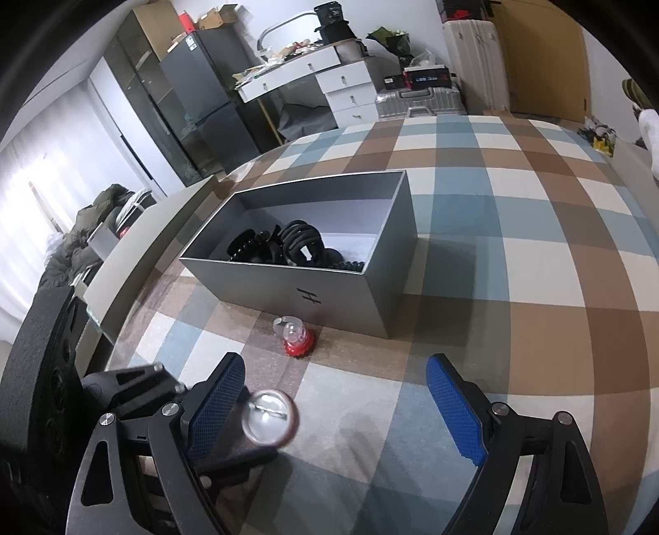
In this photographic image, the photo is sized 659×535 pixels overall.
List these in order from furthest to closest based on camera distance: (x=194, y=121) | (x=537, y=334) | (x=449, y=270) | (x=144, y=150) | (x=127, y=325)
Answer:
(x=144, y=150) > (x=194, y=121) > (x=127, y=325) > (x=449, y=270) > (x=537, y=334)

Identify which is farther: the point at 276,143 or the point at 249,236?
the point at 276,143

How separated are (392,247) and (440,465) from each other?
12.7 cm

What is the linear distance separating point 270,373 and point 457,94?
1432 millimetres

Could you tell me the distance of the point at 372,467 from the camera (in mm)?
112

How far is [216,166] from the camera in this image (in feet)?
7.22

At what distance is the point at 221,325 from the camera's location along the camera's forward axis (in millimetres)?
221

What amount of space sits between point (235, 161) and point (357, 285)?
7.614 ft

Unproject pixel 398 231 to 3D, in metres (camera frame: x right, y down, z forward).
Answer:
(0.038, -0.033, 0.151)

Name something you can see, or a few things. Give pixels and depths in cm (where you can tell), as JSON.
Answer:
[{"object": "grey box", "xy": [350, 288], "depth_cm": 12.7}, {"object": "ring", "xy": [296, 336]}]

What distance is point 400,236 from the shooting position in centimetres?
15.6

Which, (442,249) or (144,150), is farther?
(144,150)

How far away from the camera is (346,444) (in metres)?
0.12

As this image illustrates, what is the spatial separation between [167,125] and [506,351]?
296.7cm

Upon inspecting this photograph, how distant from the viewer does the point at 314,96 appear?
1702mm

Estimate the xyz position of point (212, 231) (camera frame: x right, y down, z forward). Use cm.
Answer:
(-12.4, -5.4, 22.9)

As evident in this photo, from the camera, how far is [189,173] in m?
2.34

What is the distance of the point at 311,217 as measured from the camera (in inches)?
9.00
